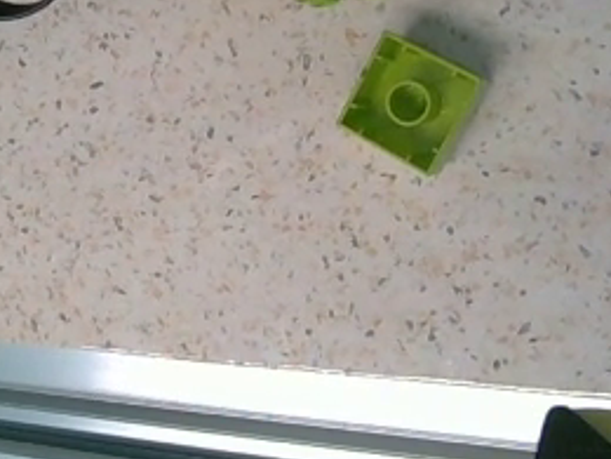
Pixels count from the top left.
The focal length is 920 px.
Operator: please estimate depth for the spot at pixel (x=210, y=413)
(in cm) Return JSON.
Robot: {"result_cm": 32.9}
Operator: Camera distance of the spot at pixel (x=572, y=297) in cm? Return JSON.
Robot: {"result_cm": 28.4}
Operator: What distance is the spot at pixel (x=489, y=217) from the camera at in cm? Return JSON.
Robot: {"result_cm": 28.8}
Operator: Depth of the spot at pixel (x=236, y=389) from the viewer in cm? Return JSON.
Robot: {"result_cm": 32.4}
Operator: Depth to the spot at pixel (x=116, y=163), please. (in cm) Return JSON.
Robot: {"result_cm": 32.6}
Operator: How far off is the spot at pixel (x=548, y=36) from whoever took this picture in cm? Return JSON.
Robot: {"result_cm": 27.6}
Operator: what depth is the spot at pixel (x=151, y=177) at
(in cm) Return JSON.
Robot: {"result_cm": 32.2}
